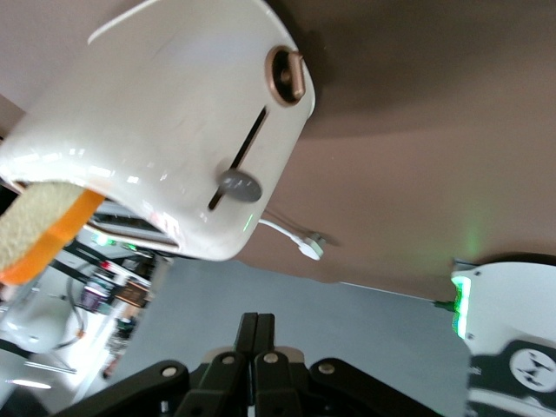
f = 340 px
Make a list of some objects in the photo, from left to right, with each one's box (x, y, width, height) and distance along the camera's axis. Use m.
1. bread slice: [0, 182, 104, 103], 0.210 m
2. white toaster: [0, 0, 314, 261], 0.176 m
3. white power plug: [259, 219, 67, 42], 0.531 m

